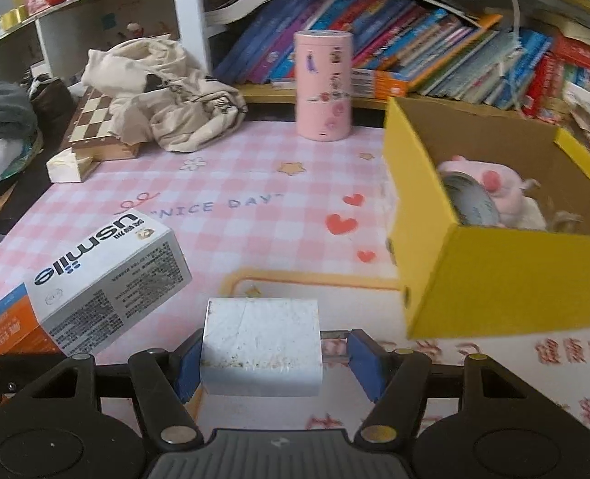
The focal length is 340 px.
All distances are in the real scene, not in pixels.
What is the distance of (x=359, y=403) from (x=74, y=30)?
0.967m

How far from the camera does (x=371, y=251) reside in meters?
0.326

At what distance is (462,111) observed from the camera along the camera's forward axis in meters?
0.318

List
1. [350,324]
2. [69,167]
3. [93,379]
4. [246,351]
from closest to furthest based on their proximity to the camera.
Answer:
[93,379] < [246,351] < [350,324] < [69,167]

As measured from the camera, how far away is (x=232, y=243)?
338 millimetres

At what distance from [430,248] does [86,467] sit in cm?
21.1

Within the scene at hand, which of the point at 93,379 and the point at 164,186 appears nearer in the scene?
the point at 93,379

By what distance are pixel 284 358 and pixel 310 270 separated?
191mm

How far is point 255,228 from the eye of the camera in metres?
0.354

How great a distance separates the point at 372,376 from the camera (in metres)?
0.102

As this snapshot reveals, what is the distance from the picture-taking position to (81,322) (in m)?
0.143

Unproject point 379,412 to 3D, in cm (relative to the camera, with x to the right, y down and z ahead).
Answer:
(1.8, 3.6, 6.3)

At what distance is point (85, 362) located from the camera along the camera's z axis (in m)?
0.075

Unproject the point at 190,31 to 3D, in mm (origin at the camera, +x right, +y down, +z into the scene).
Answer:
(-165, -344, 465)

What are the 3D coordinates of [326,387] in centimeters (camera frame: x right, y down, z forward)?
(2.4, 10.5, 22.6)

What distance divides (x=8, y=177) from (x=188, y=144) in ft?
1.088

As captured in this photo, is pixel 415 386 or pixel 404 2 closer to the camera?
pixel 415 386

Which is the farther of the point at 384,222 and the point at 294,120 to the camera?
the point at 294,120

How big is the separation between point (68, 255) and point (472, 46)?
664mm

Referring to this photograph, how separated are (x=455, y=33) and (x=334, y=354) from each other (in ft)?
1.991

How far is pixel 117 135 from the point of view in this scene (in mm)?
427

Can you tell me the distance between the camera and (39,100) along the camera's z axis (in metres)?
0.445

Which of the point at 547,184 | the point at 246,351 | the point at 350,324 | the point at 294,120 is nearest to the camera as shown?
the point at 246,351
